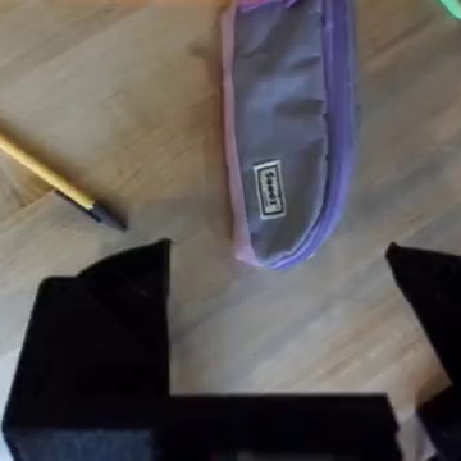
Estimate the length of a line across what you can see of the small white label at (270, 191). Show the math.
True size ≈ 4.2 cm
Opposite edges: (266, 161), (274, 218)
Size in pixels = √((274 - 266)² + (218 - 161)²) = 58 px
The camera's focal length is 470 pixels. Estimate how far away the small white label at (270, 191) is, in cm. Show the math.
Distance = focal length × true size / size in pixels = 470 × 4.2 / 58 = 34.0 cm
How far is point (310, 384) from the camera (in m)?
0.39
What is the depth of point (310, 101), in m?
0.31
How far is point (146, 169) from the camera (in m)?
0.38
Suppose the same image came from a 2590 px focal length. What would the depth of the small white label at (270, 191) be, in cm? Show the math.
Distance = focal length × true size / size in pixels = 2590 × 4.2 / 58 = 187.6 cm
